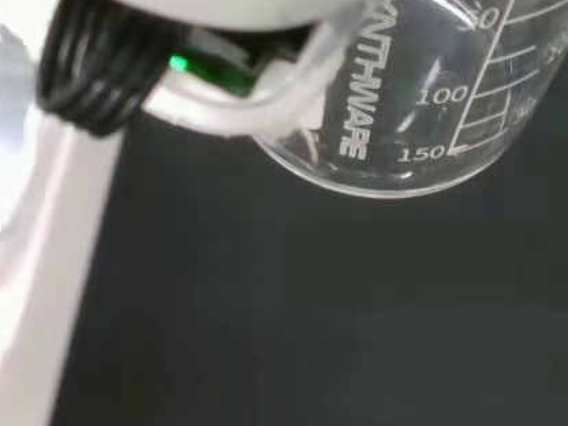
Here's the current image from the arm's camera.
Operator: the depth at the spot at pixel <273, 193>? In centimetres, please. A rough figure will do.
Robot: 31 cm
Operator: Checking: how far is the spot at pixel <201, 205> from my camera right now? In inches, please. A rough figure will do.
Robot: 12 in
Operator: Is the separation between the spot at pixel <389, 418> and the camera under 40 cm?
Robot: yes
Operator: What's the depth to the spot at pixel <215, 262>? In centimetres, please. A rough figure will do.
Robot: 29 cm
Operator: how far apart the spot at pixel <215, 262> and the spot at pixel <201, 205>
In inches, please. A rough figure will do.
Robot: 1 in
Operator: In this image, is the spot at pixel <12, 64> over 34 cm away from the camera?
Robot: no
